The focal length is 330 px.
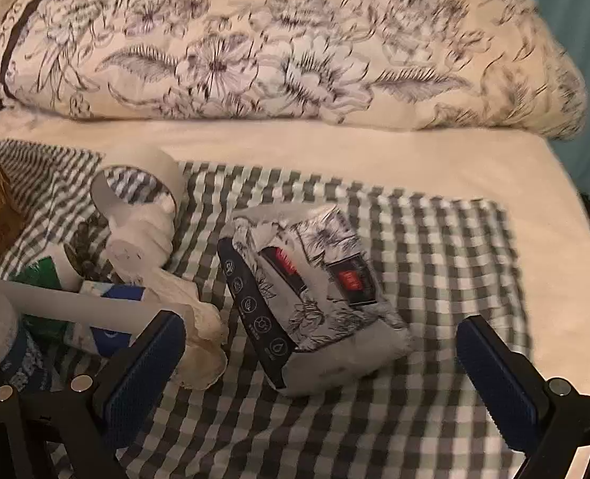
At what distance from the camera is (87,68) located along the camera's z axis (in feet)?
1.12

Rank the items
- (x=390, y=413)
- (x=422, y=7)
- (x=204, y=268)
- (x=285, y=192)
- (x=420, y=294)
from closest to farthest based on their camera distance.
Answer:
1. (x=390, y=413)
2. (x=420, y=294)
3. (x=204, y=268)
4. (x=285, y=192)
5. (x=422, y=7)

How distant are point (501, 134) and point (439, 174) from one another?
166mm

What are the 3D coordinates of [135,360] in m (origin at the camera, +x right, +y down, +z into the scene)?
(-0.046, 0.035, 0.081)

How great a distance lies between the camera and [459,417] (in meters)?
0.15

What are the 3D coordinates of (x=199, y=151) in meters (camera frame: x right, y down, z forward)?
(-0.109, -0.098, 0.349)

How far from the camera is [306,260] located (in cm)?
18.7

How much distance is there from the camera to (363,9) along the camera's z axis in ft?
1.06

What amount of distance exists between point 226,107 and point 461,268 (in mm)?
306

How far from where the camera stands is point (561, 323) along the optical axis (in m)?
0.18

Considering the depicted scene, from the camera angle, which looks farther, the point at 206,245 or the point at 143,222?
the point at 206,245

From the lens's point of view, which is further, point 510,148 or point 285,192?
point 510,148

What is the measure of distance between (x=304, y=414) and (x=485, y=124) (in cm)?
40.4

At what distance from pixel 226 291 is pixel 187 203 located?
9.9 centimetres

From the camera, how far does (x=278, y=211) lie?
0.22 m

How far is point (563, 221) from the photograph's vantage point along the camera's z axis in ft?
0.84

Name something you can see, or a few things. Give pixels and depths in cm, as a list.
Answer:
- cloth (375,447): 15.0 cm
- patterned tissue pack (312,294): 16.6 cm

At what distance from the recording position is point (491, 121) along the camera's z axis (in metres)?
0.35
